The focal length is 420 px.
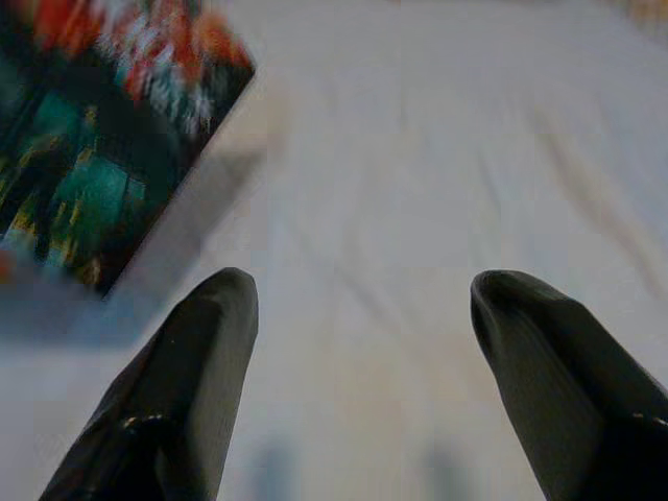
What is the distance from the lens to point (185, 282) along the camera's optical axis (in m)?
0.233

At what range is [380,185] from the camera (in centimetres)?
32.0

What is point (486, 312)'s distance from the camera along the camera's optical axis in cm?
9.5

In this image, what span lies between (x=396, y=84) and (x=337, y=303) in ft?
1.083

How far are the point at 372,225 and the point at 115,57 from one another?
0.569 feet

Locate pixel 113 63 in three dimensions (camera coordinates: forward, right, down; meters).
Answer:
(0.204, -0.108, -0.090)

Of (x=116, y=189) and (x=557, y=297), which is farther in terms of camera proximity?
(x=116, y=189)

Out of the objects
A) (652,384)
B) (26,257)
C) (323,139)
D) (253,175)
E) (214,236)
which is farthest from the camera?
(323,139)

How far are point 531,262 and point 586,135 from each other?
0.712 feet

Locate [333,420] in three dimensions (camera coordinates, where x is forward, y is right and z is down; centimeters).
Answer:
(18.5, 0.0, 7.7)

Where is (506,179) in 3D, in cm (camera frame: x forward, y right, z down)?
(33.8, 14.0, -5.4)

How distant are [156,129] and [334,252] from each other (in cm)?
12.1

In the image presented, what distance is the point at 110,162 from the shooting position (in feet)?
0.640

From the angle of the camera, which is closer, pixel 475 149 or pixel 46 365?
pixel 46 365

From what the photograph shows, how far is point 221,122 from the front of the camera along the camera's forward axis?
0.842 ft

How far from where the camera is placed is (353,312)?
22.9cm

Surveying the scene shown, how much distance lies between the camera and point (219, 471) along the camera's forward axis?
0.245 ft

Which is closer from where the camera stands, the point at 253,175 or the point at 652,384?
the point at 652,384

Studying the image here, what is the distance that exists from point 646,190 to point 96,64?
393mm

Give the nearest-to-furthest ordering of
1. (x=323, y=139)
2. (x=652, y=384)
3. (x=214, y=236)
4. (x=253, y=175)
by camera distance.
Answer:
(x=652, y=384) → (x=214, y=236) → (x=253, y=175) → (x=323, y=139)

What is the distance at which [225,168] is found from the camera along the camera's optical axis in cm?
32.1

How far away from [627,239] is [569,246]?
47 mm

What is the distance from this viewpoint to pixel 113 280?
0.649ft
